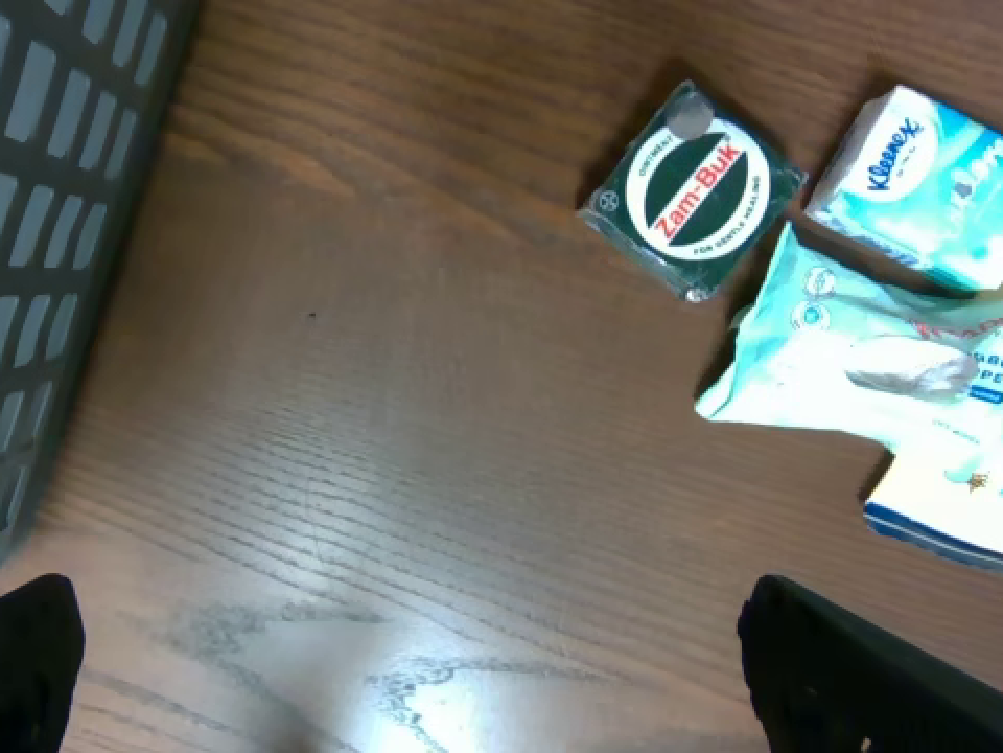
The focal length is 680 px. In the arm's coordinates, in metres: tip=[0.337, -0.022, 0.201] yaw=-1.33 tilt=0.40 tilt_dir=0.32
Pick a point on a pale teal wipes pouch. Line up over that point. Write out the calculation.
Pale teal wipes pouch: at (897, 367)
Where the gripper would land: (418, 424)
Offset right in the image ≈ 0.183 m
Offset up in the image ≈ 0.029 m
Image right, in the arm's axes = (cos(yaw), sin(yaw)) = (cos(-1.33), sin(-1.33)) = (0.238, -0.971)
Image up, in the arm's axes = (-sin(yaw), cos(yaw)) = (0.971, 0.238)
Move = offset right · image right + offset up · image up = 0.183 · (0.238, -0.971) + 0.029 · (0.971, 0.238) = (0.072, -0.171) m
Goal = tip + move = (0.337, -0.022) + (0.072, -0.171) = (0.409, -0.193) m
Length of the move = √(0.072² + (-0.171)²) = 0.186 m
Lined up before moving (within 0.02 m)? 0.186 ≥ 0.02, so no
